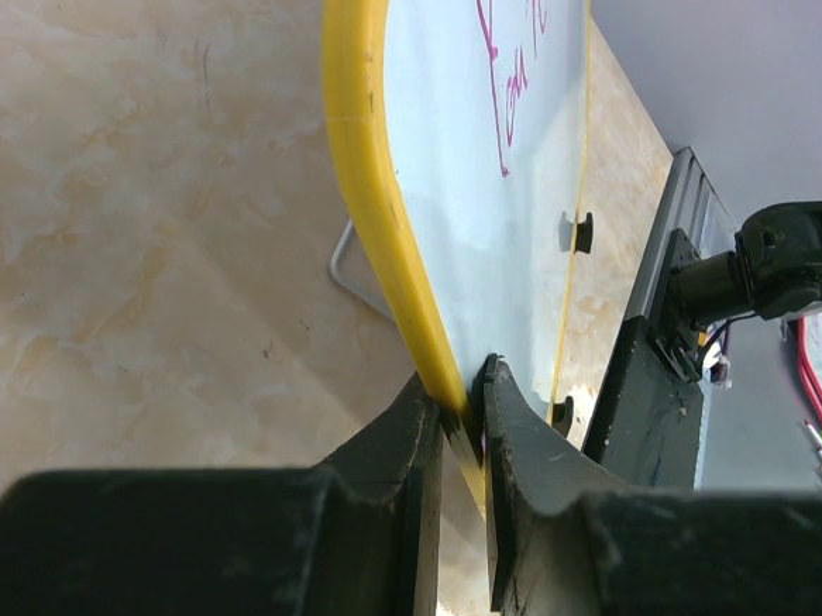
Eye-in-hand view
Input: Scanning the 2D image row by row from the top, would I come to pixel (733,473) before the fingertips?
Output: No.
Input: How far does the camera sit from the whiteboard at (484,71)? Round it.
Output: About 12 cm from the camera.
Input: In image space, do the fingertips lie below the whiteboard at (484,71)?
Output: Yes.
